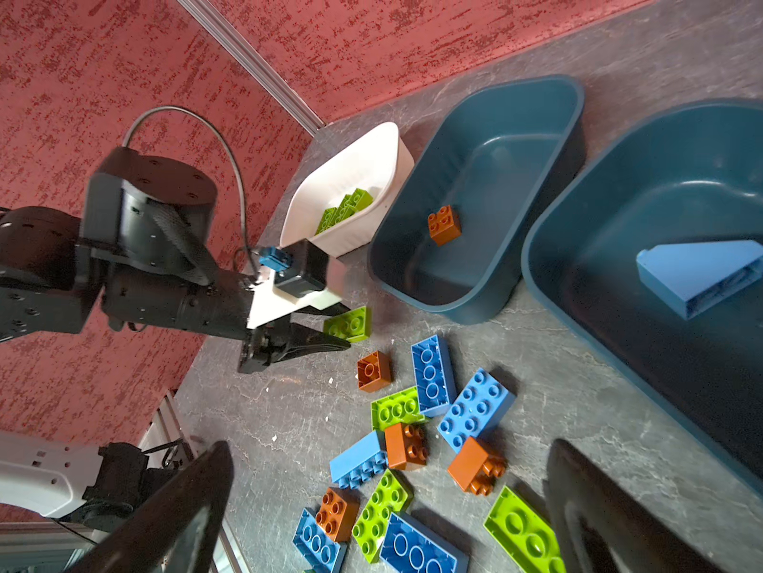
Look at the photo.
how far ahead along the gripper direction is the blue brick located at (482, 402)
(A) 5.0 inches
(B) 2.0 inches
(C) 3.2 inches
(A) 5.0 inches
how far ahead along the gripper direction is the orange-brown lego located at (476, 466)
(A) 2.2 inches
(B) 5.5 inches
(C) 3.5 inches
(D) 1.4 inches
(C) 3.5 inches
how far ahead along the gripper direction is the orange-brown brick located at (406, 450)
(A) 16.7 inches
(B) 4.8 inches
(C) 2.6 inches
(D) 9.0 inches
(B) 4.8 inches
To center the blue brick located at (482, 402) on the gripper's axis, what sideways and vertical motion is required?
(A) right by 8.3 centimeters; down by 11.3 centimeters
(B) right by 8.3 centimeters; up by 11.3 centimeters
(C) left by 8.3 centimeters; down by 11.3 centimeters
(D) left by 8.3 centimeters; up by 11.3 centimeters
(A) right by 8.3 centimeters; down by 11.3 centimeters
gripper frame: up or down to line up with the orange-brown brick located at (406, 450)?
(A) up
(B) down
(B) down
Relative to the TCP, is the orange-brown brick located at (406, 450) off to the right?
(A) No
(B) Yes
(B) Yes
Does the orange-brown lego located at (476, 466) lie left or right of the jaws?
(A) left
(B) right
(B) right
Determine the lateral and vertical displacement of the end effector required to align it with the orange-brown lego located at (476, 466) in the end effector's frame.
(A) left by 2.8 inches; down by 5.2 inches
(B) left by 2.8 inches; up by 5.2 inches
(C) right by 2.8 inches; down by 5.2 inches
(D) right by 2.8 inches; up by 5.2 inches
(C) right by 2.8 inches; down by 5.2 inches
